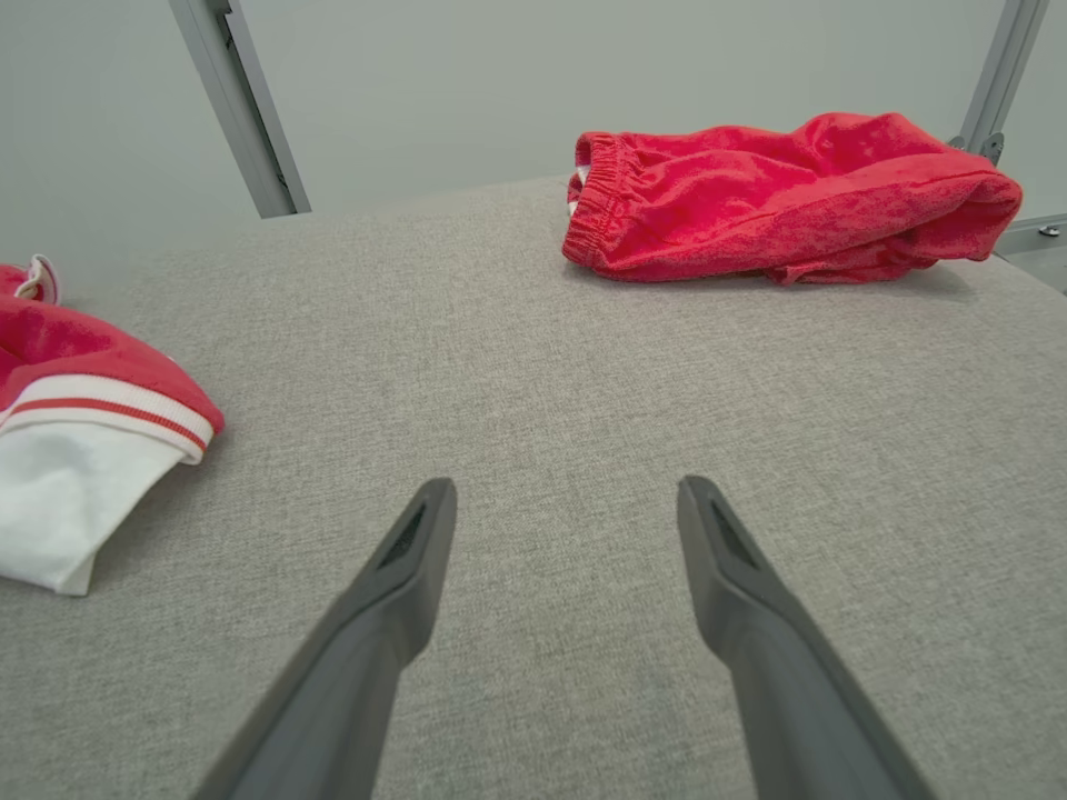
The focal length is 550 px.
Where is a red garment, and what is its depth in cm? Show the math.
Position in the image: (839, 201)
Edge pixels: (571, 202), (1021, 195)
Span in the image = √((1021 - 571)² + (202 - 195)²) = 450 px
Actual span ≈ 18.9 cm
Depth = focal length × actual span / span in the image = 550 × 18.9 / 450 = 23.1 cm
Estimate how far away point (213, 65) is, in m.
0.564
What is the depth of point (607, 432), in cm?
19.2
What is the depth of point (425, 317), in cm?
25.2
